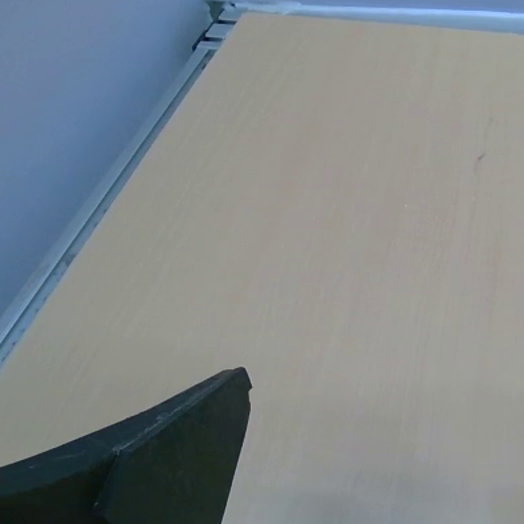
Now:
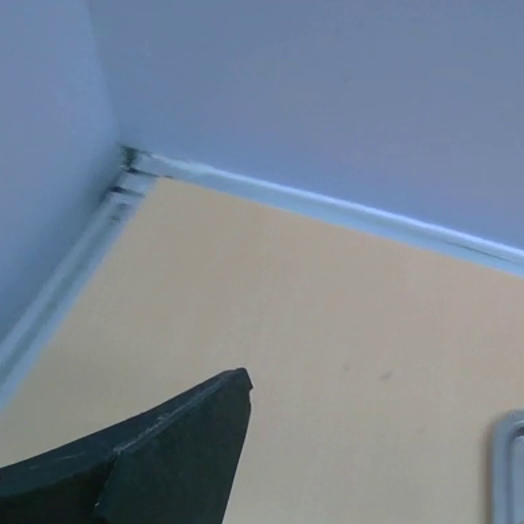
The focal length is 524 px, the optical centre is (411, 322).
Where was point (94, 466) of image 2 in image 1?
on the gripper
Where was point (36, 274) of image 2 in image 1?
[134, 121]
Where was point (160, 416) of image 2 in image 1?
on the gripper
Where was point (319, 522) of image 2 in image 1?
[471, 316]
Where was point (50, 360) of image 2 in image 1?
[147, 183]
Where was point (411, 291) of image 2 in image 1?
out of view
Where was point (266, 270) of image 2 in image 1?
[371, 78]
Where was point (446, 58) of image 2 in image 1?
out of view
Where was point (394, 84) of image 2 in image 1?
out of view
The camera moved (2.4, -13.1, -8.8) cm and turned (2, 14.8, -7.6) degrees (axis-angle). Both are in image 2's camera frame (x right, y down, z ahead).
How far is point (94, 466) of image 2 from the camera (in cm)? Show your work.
In image 1: it moves with the camera, so can't triangulate
Depth by eye ≈ 8.0 cm
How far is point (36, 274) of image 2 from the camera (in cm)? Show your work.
In image 1: (134, 121)
Lens distortion: too large to triangulate
Depth by eye ≈ 41.8 cm
